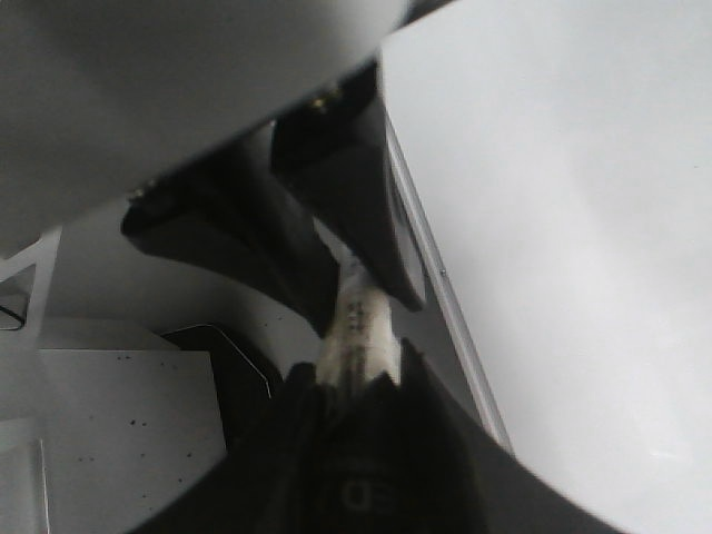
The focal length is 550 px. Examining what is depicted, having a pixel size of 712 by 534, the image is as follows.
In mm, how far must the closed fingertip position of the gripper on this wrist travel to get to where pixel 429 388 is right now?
25

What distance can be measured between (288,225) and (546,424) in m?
0.285

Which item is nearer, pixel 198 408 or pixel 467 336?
pixel 467 336

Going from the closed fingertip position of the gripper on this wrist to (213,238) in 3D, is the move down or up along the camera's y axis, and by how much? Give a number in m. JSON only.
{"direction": "up", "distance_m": 0.036}

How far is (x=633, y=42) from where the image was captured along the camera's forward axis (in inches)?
13.75

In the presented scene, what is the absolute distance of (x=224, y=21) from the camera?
6.2 cm

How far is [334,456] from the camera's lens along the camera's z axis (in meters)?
0.080

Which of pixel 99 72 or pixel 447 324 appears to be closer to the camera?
pixel 99 72

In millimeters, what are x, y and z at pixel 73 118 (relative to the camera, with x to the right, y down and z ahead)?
(-36, -18, 72)

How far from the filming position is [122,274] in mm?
1124

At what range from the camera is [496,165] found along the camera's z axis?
15.43 inches

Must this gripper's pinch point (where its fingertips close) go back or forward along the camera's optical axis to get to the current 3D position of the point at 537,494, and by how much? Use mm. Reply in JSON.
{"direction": "back", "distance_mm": 50}

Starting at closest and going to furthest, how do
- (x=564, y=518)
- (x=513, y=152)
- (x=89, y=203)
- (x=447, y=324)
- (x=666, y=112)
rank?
(x=564, y=518), (x=89, y=203), (x=666, y=112), (x=513, y=152), (x=447, y=324)

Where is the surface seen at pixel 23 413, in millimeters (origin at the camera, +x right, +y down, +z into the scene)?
(-295, 143, 497)

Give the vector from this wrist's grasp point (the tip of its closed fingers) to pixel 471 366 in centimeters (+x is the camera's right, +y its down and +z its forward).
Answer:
(8.3, 4.9, 28.0)

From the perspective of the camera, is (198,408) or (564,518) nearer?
(564,518)

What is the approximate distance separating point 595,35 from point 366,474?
0.372 meters

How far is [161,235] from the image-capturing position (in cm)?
12.3

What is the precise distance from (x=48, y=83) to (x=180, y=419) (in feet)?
2.409

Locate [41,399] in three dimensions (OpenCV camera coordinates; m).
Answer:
(-0.293, 0.138, 0.522)

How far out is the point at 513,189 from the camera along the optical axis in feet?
1.263

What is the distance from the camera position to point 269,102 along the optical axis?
0.072 meters

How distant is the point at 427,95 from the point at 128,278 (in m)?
0.881

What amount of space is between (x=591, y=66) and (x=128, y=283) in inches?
38.89

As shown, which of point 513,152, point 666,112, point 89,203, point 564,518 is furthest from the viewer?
point 513,152

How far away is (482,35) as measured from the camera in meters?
0.401

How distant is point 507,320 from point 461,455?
0.315 m
